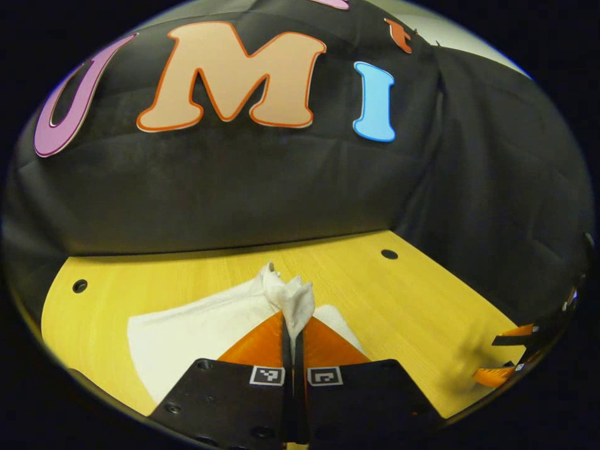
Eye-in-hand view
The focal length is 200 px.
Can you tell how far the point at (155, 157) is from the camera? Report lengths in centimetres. 27.5
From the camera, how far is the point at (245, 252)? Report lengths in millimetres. 489
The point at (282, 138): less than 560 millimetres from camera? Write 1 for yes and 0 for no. 1
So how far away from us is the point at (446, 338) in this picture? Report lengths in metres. 0.266
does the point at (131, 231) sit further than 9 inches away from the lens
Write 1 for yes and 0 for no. 1
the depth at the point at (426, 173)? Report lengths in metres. 0.680
